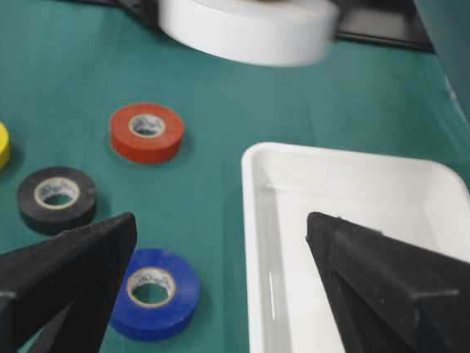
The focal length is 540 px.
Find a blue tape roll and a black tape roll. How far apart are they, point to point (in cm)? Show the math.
Blue tape roll: at (140, 321), depth ≈ 38.0 cm
Black tape roll: at (45, 217), depth ≈ 43.0 cm
Difference in the image plane ≈ 11.2 cm
Depth difference = 43.0 − 38.0 = 5.0 cm
Total distance = √(difference in the image plane² + depth difference²) = √(11.2² + 5.0²) = 12.3 cm
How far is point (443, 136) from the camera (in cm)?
63.3
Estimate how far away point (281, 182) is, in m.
0.516
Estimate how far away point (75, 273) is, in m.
0.110
